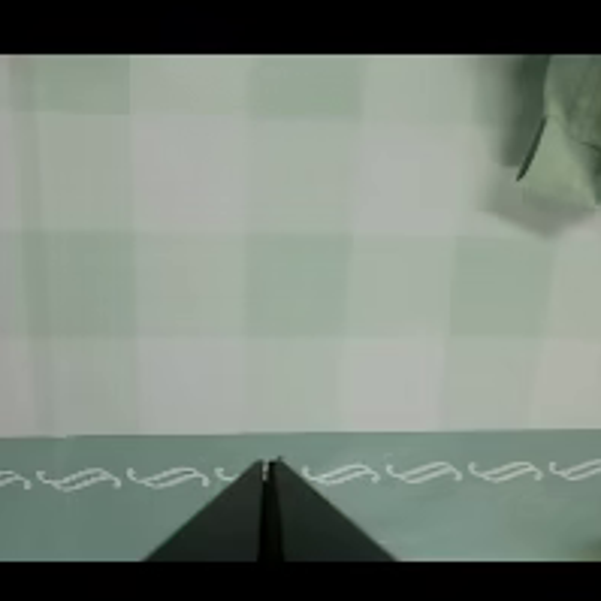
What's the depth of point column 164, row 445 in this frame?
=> 28.1 cm
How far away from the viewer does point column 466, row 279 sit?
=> 28.3 cm
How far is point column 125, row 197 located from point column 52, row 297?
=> 4.7 cm
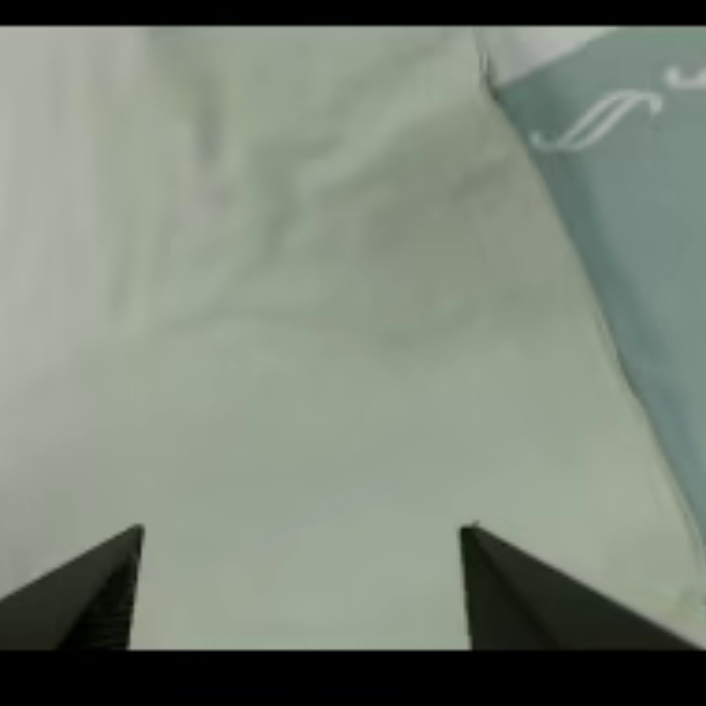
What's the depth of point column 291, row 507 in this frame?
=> 30.7 cm
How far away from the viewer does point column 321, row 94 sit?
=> 26.5 cm
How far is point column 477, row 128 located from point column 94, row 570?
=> 15.6 cm
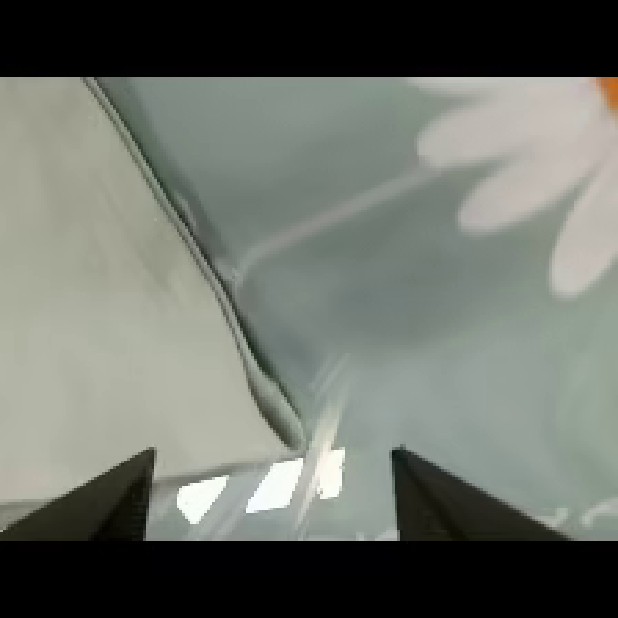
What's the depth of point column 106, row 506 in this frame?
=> 15.1 cm
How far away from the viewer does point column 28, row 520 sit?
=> 14.0 cm
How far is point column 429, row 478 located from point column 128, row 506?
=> 8.0 cm
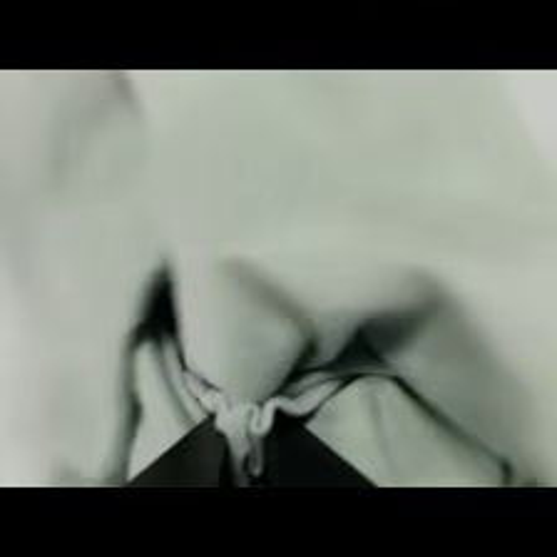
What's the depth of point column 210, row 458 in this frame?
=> 14.7 cm
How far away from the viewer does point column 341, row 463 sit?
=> 14.4 cm
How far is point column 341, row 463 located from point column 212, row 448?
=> 3.4 cm
